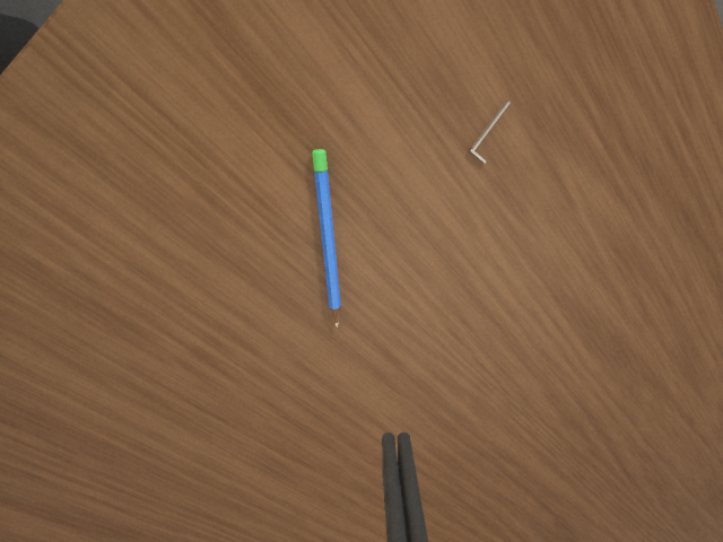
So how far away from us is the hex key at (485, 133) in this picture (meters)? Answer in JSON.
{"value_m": 0.302}

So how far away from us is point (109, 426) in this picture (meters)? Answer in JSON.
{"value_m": 0.332}

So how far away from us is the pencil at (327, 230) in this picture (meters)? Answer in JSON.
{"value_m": 0.299}

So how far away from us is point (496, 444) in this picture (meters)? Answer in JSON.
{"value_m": 0.447}

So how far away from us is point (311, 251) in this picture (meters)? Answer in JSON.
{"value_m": 0.311}

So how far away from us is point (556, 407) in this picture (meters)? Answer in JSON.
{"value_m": 0.445}

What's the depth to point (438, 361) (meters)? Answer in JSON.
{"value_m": 0.383}

